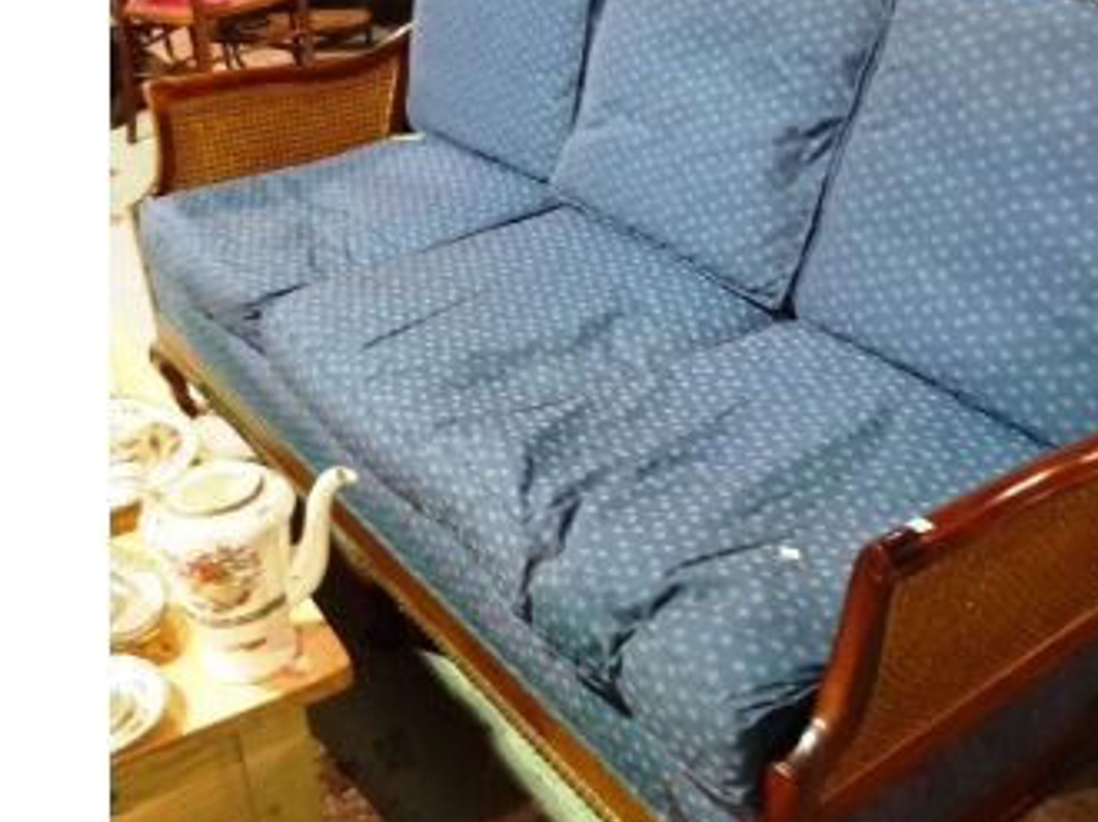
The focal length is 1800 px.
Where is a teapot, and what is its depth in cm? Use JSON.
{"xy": [241, 560], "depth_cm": 155.8}
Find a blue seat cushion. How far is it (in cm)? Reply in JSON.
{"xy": [710, 524], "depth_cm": 172.6}
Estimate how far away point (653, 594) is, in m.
1.651
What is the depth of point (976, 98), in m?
1.884
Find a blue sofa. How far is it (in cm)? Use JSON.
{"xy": [770, 364], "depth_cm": 200.4}
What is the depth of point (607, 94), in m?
2.315
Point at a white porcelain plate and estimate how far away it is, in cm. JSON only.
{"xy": [144, 447], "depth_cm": 186.0}
